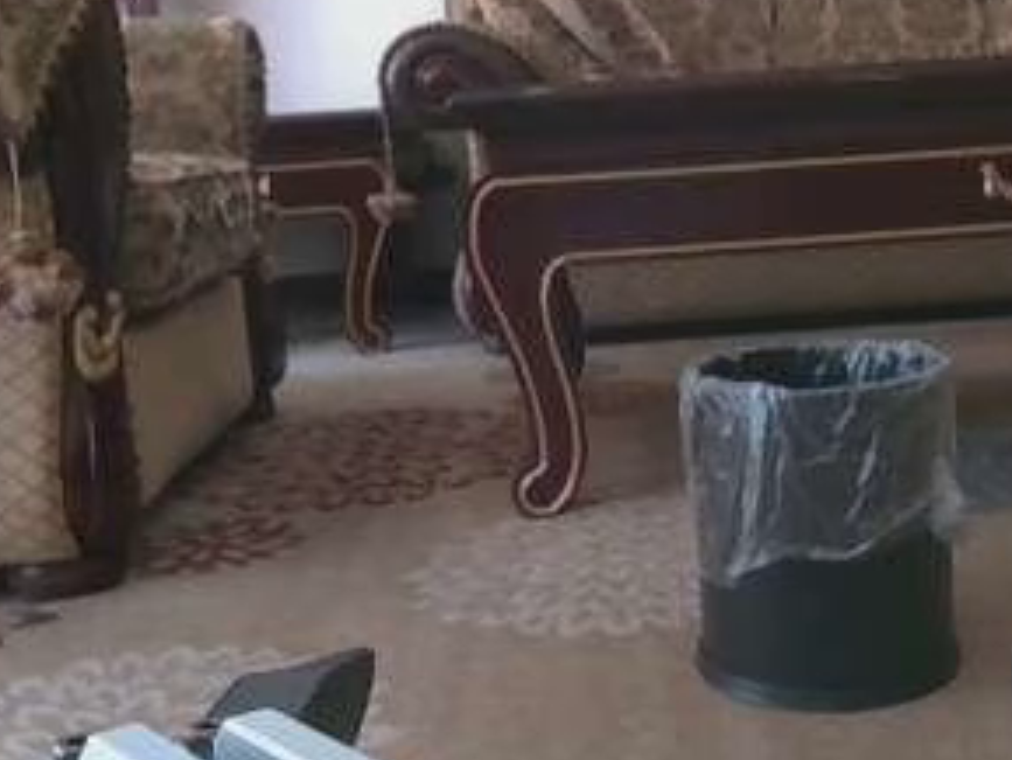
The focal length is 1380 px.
Before I do anything, I need to know how wide the trash bin seen at (817, 446) is.
about 0.207 m
Estimate how far from the lens the trash bin seen at (817, 446) is.
about 1.055 m
